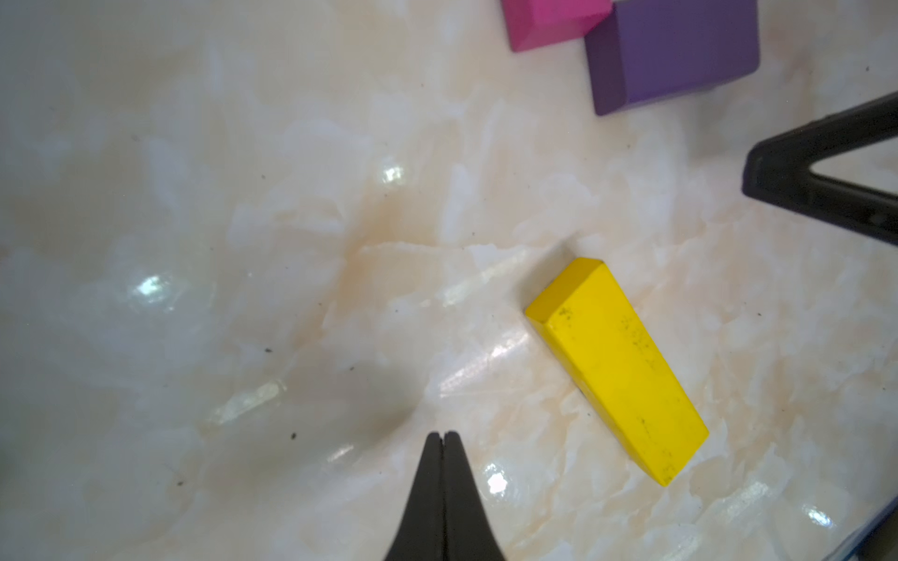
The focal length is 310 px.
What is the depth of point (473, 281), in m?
0.111
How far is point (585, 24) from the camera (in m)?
0.101
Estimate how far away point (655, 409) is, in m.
0.118
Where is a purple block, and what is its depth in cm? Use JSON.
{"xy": [665, 47], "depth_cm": 10.3}
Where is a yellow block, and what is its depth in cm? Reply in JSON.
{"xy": [581, 314], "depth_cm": 10.5}
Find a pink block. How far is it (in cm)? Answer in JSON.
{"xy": [544, 22], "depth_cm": 9.2}
